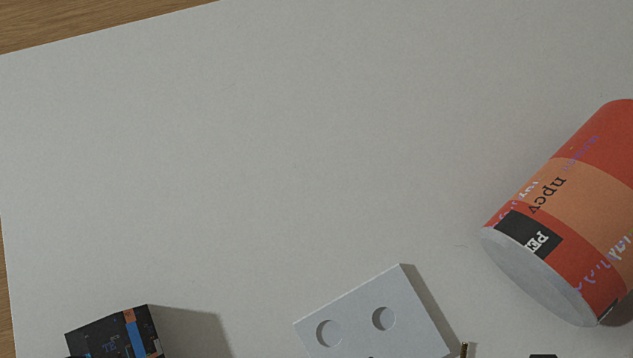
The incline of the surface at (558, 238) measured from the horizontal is 24 deg.
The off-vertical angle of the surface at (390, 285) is 90 deg.
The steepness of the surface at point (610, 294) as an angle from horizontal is 37 deg.
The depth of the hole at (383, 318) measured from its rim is 4 millimeters.
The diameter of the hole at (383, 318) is 15 millimeters.
